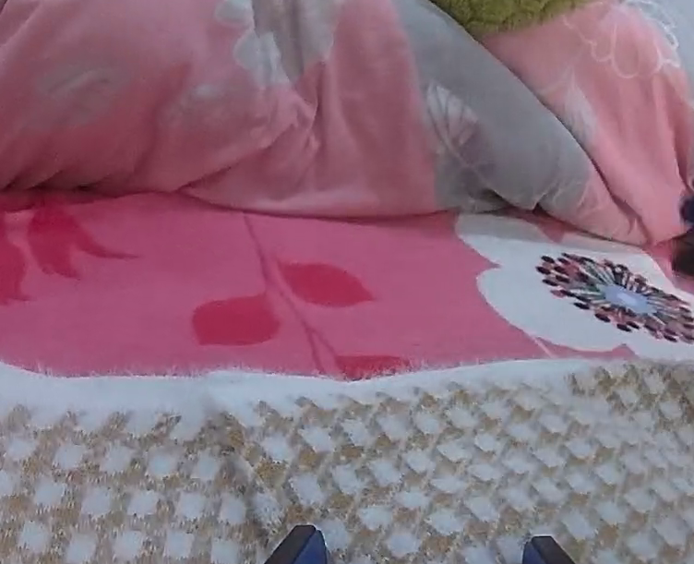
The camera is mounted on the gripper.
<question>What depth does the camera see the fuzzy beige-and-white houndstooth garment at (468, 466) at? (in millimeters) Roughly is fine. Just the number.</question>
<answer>165</answer>
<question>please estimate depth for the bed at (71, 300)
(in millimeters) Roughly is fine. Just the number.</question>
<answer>303</answer>
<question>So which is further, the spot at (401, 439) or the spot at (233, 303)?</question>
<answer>spot at (233, 303)</answer>
